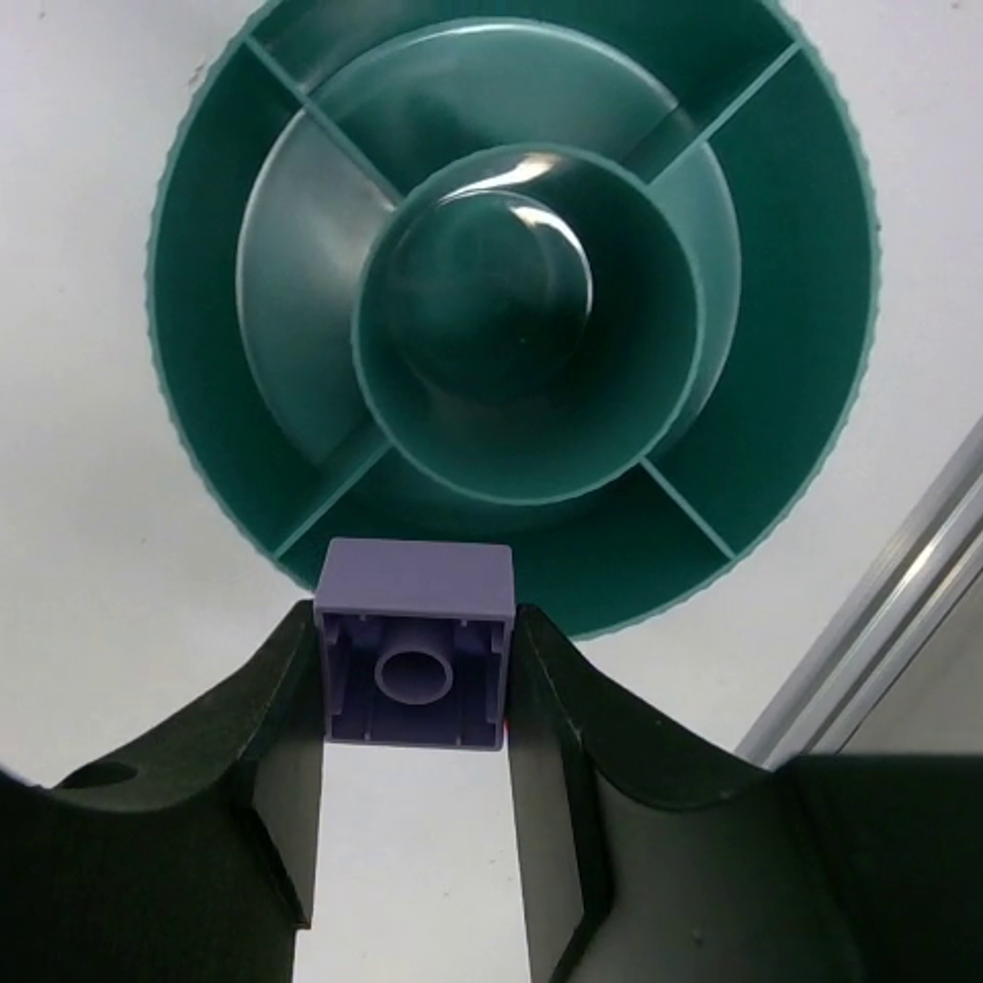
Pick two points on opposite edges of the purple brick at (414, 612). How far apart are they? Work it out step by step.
Real size ≈ 3.6 cm
Edges: (409, 743), (418, 540)
Size in the image = √((418 − 409)² + (743 − 540)²) = 203 px
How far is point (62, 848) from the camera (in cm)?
4.4
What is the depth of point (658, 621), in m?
0.29
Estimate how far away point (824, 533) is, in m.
0.28
